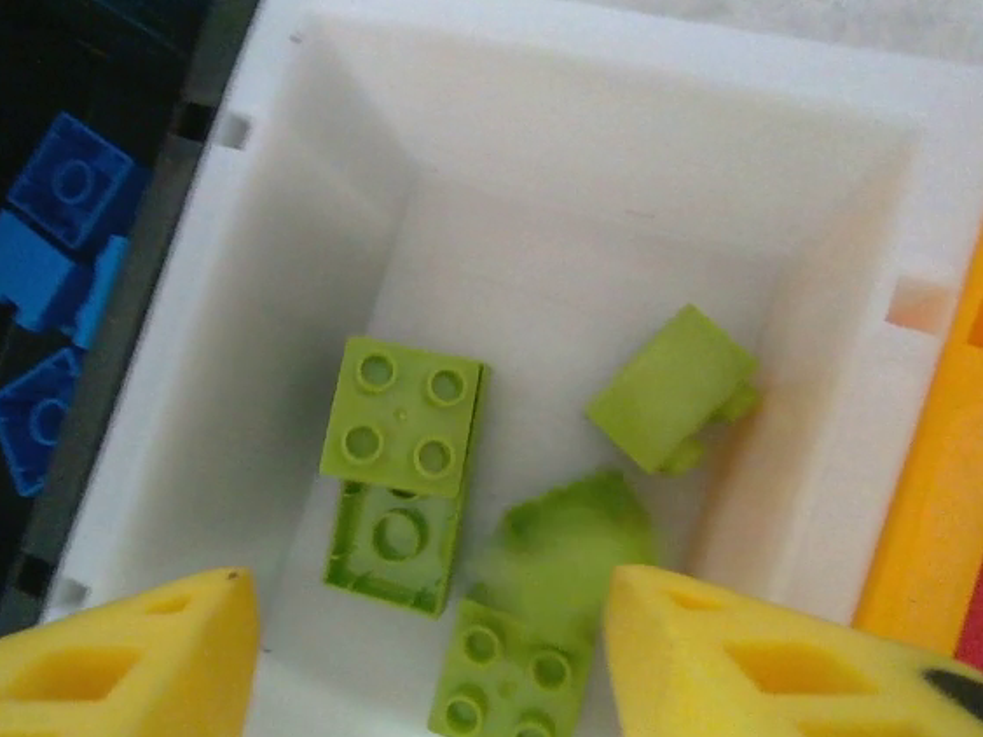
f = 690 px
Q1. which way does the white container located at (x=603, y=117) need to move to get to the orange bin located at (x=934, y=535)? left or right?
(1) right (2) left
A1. 1

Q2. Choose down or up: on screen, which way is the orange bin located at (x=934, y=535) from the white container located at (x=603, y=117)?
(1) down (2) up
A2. 1

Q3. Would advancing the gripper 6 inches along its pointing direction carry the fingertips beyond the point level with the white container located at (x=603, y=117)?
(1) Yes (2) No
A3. 1

